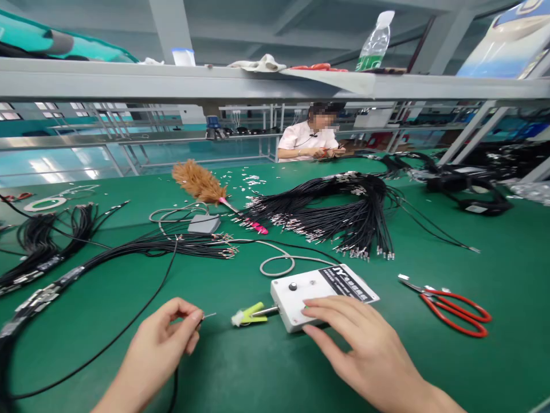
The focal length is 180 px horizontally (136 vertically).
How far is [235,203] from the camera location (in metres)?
0.677

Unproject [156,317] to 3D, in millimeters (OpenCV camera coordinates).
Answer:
(-145, 181, 205)

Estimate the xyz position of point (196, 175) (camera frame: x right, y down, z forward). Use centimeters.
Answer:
(-33.5, -17.2, 73.1)

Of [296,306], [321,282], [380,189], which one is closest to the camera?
[296,306]

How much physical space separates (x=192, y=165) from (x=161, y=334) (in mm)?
842

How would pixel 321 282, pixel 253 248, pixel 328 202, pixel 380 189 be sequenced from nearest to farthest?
pixel 321 282 < pixel 253 248 < pixel 380 189 < pixel 328 202

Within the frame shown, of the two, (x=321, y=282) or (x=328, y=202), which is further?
(x=328, y=202)

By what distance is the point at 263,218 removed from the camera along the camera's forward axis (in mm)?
564

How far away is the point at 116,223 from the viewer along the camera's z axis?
1.737 feet

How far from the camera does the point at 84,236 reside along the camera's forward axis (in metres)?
0.462

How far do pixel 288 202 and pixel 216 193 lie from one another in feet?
0.898

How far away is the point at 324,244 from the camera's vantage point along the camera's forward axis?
0.495 meters

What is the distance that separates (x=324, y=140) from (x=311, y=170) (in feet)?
1.573

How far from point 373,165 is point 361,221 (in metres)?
0.830

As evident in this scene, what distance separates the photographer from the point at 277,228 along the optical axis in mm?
538

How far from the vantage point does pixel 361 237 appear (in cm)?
51.3

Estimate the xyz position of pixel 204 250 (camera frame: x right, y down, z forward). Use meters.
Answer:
(-0.178, 0.147, 0.436)

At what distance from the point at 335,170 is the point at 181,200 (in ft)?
2.957

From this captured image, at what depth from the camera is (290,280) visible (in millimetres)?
333

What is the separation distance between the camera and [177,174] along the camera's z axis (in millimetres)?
818

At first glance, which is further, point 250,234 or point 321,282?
point 250,234

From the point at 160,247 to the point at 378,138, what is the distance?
5.013 meters
